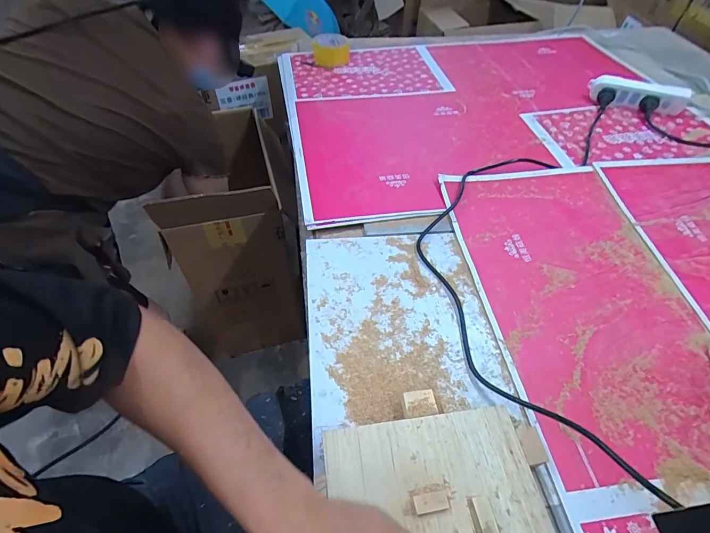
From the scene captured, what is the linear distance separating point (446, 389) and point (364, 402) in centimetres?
10.6

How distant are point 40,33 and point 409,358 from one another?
758mm

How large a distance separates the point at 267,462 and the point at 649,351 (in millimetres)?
520

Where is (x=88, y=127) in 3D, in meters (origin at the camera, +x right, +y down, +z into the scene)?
(-0.423, -0.220, 0.601)

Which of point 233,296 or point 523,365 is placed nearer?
point 523,365

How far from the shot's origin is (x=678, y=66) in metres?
1.069

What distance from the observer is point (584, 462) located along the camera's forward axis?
428 mm

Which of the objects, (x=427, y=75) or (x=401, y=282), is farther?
(x=427, y=75)

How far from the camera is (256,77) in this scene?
1.286m

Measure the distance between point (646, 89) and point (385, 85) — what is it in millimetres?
587

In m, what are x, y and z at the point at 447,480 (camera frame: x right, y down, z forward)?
(0.094, 0.217, 0.385)

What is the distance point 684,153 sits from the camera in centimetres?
78.7

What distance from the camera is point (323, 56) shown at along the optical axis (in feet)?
3.273

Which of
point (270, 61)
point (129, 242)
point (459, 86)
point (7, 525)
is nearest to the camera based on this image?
point (7, 525)

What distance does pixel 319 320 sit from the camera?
1.745 feet

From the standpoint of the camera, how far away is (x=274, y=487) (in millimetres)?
292

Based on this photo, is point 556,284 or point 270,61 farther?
point 270,61

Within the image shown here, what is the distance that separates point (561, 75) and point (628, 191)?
44.5 cm

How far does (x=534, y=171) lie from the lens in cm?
73.6

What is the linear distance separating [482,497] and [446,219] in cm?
41.5

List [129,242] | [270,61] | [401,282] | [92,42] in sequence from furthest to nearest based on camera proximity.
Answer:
[129,242]
[270,61]
[92,42]
[401,282]

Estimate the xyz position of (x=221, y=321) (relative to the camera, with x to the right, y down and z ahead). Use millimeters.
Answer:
(-385, 159, 1095)

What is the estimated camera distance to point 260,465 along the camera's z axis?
0.991ft
